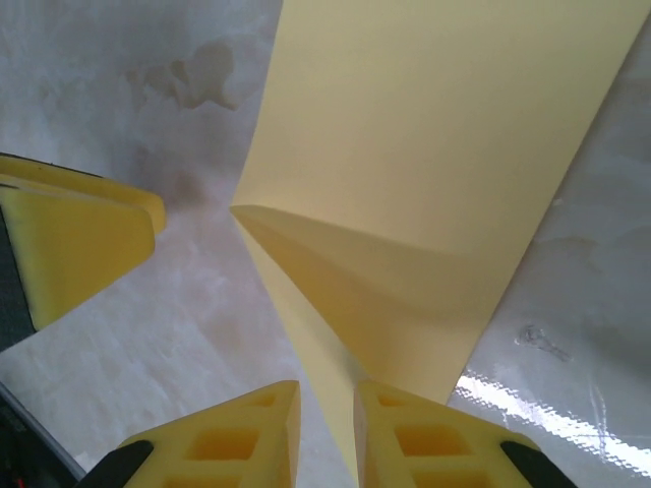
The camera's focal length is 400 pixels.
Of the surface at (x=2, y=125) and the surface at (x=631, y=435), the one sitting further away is the surface at (x=2, y=125).
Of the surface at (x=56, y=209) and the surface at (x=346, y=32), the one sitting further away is the surface at (x=346, y=32).
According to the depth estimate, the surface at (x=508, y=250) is 11.2 cm from the camera.
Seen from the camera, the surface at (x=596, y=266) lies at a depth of 10.2 cm.
